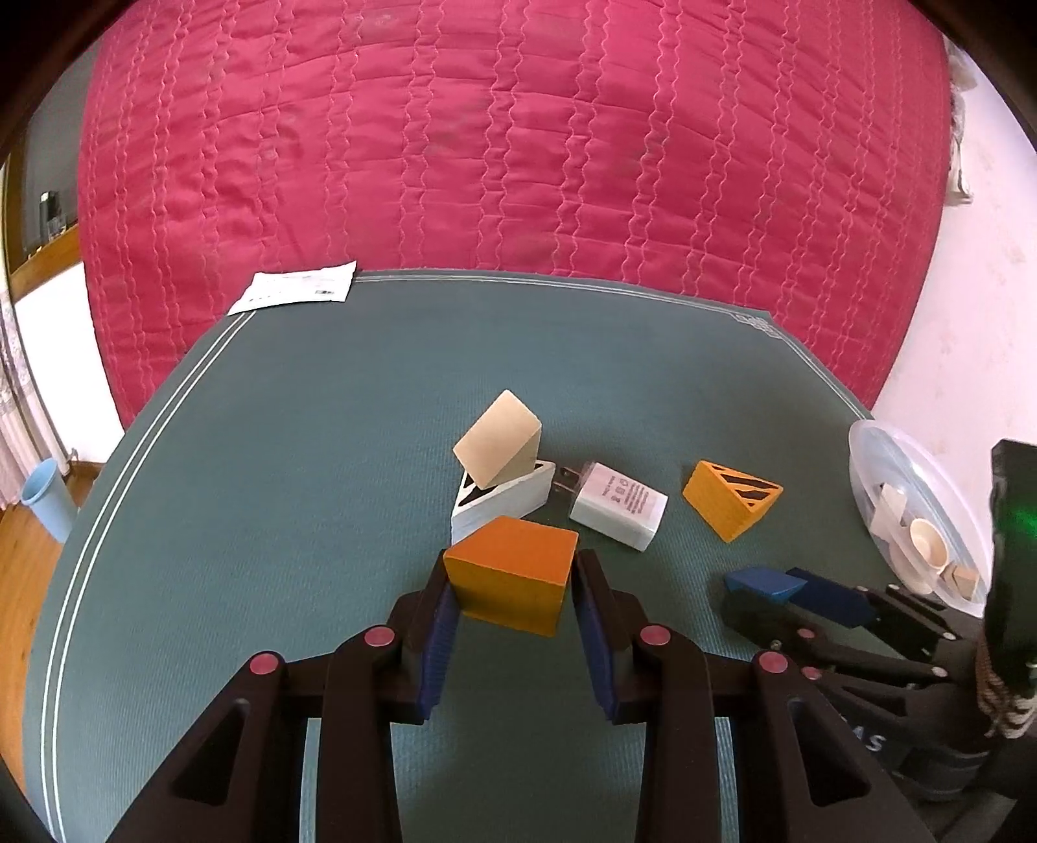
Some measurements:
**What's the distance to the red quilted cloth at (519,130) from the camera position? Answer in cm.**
about 36.6 centimetres

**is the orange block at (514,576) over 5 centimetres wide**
no

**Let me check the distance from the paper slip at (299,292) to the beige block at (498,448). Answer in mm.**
about 363 millimetres

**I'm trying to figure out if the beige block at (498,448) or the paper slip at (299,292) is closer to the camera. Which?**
the beige block

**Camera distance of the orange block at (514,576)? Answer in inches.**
about 3.8 inches

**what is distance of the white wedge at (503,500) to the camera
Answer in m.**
about 0.178 metres

